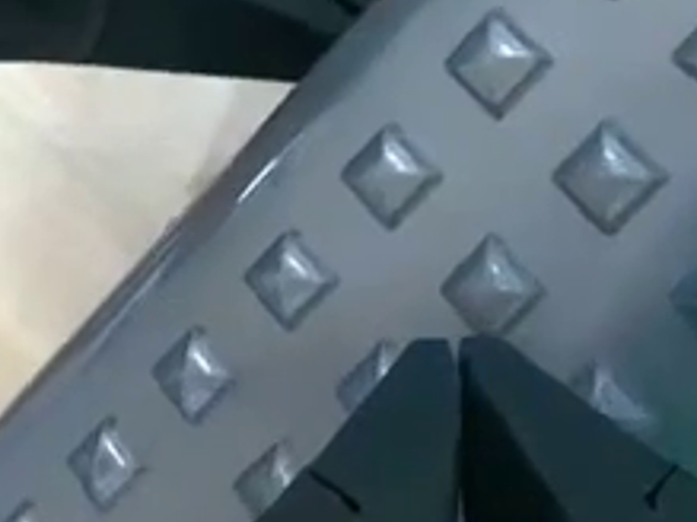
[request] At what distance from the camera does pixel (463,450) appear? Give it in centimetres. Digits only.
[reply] 9.0
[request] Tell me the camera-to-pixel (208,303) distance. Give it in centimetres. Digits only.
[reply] 13.1
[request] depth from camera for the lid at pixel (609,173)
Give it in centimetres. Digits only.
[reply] 11.4
